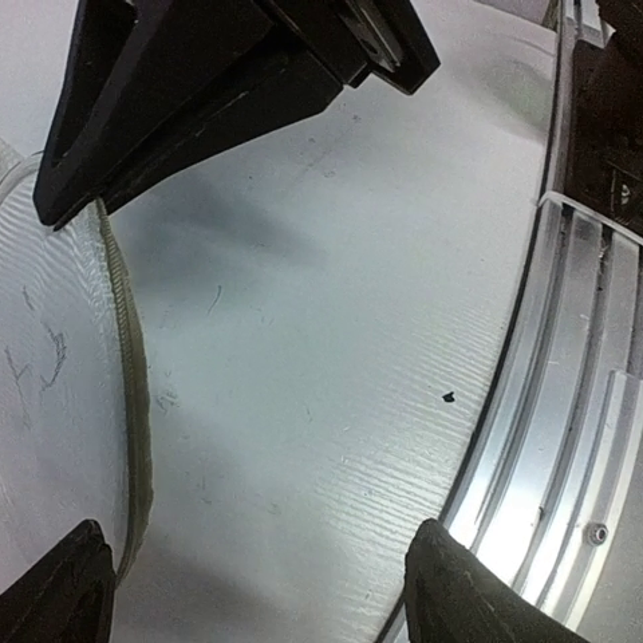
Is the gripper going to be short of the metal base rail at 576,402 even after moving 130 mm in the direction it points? Nope
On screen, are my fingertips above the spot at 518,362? Nope.
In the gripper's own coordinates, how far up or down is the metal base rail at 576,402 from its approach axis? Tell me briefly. Move the gripper 33 mm down.
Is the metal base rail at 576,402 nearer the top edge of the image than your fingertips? Yep.
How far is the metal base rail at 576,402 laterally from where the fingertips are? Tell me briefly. Should be 156 mm right.
